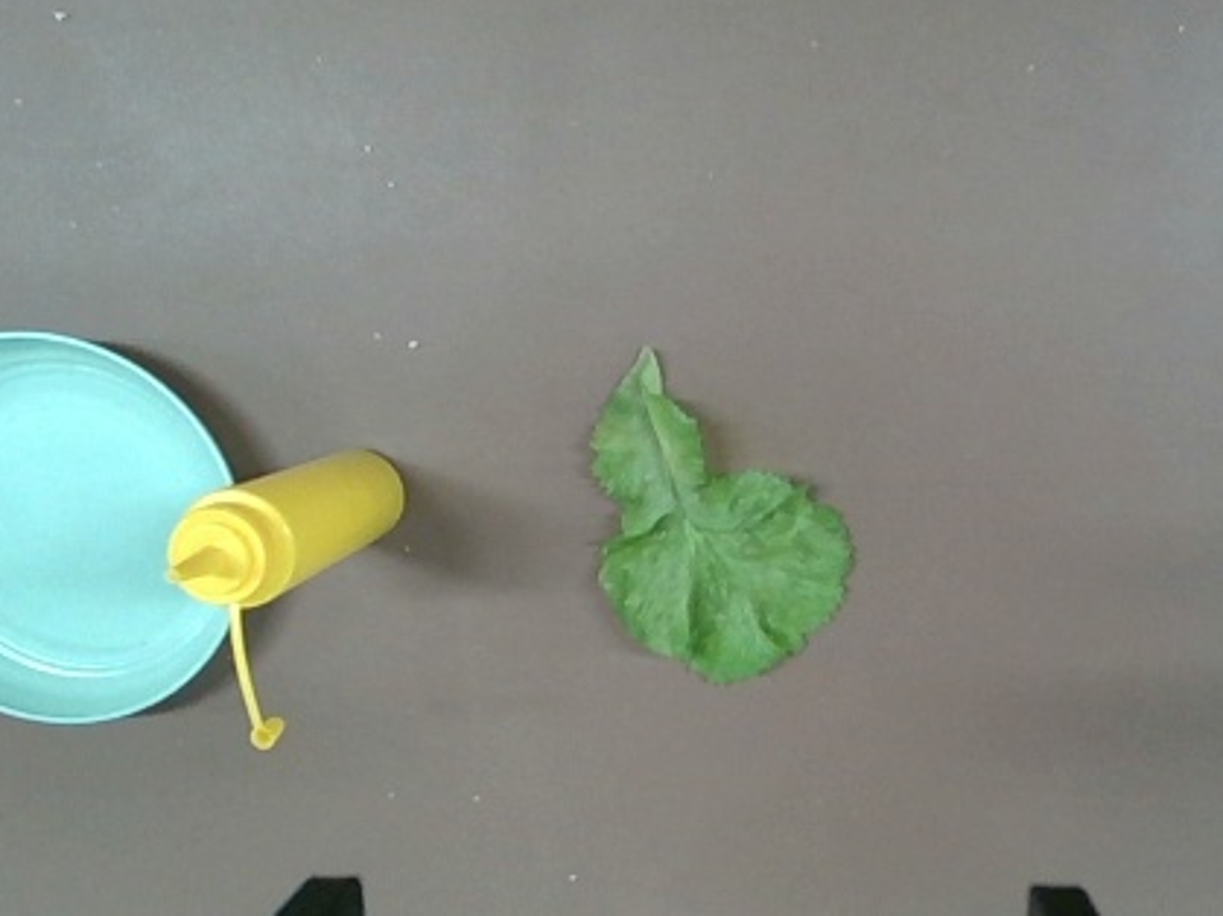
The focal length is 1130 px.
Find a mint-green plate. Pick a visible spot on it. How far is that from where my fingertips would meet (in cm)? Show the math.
Where the fingertips would meet: at (706, 912), depth ~ 16.4 cm
Mint-green plate: at (24, 474), depth ~ 56.8 cm
Forward = object depth - fingertip depth = 56.8 - 16.4 = 40.4 cm
Right of the fingertips ~ -37.3 cm
Down from the fingertips ~ -7.4 cm
Straight-line distance = sqrt(forward**2 + right**2 + down**2) = sqrt(40.4**2 + (-37.3)**2 + (-7.4)**2) = 55.5 cm
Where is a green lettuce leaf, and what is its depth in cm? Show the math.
Location: (725, 570)
Edges: (592, 449), (806, 635)
Span in pixels = sqrt((806 - 592)**2 + (635 - 449)**2) = 284 px
Physical span ~ 14.3 cm
Depth = focal length * physical span / span in pixels = 1130 * 14.3 / 284 = 56.9 cm
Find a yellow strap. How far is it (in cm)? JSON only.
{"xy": [264, 730], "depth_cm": 46.9}
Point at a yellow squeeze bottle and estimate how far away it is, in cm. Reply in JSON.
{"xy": [252, 541], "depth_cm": 42.5}
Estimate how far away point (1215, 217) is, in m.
0.545
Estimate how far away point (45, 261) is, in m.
0.556
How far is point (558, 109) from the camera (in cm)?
54.0
